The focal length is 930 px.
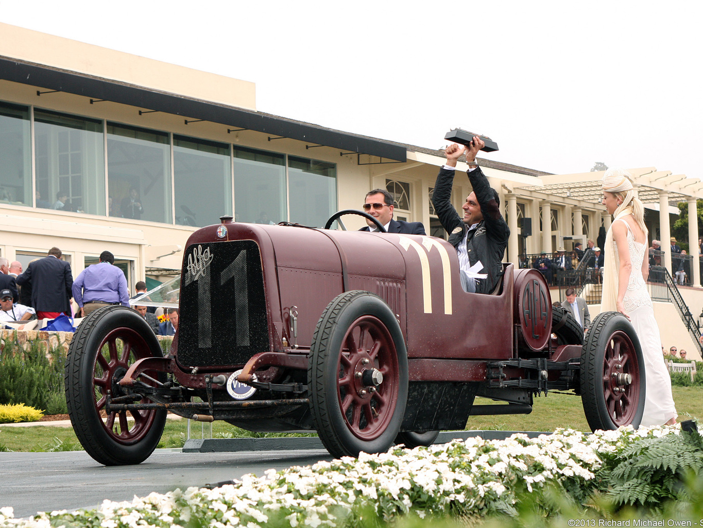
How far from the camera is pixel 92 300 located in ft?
43.3

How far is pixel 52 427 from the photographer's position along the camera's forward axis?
10127 millimetres

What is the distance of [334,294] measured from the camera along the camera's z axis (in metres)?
5.17

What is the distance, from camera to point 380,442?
14.9ft

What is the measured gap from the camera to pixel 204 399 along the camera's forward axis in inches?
210

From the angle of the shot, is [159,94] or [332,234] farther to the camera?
[159,94]

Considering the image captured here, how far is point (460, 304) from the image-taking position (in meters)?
5.62

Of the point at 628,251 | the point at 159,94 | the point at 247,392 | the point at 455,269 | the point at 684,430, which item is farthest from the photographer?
the point at 159,94

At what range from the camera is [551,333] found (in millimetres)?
6788

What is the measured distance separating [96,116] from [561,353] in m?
18.8

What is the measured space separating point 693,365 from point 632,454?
1952 centimetres

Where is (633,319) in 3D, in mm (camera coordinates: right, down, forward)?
(2127, 421, 6962)

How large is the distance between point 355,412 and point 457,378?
113 centimetres

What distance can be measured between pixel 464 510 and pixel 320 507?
2.24ft

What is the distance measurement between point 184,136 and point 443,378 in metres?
20.9

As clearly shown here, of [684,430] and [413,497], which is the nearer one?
[413,497]

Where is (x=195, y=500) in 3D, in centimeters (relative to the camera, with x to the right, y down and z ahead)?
(-45, 68, 267)

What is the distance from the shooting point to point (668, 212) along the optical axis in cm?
3452

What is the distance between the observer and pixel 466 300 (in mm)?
5670

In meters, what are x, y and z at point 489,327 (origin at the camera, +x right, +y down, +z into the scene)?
(0.87, 0.40, 5.86)

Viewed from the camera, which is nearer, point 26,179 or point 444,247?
point 444,247

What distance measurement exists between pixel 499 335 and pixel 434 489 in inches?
115

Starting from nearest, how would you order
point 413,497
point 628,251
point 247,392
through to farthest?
point 413,497
point 247,392
point 628,251
